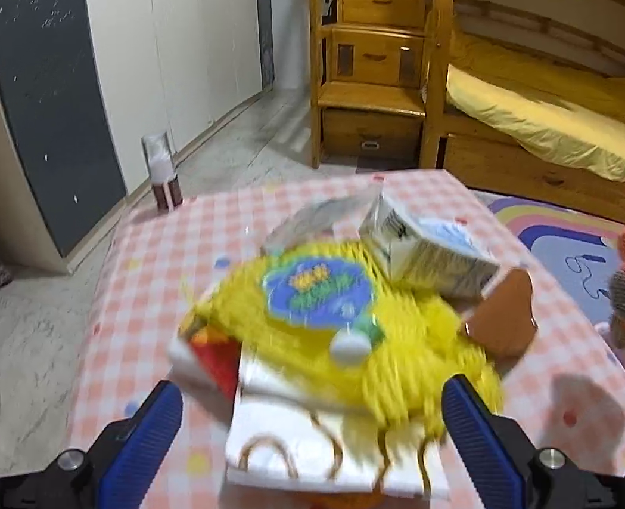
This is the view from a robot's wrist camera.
How much distance separates the camera from the bunk bed at pixel (581, 125)?

Roughly 43.9 inches.

Quick one: the point at (363, 465) or the spray bottle at pixel (161, 173), which is farther out from the camera?

The spray bottle at pixel (161, 173).

I wonder if the point at (426, 138) is further away from the camera than the point at (580, 297). True or false?

True.

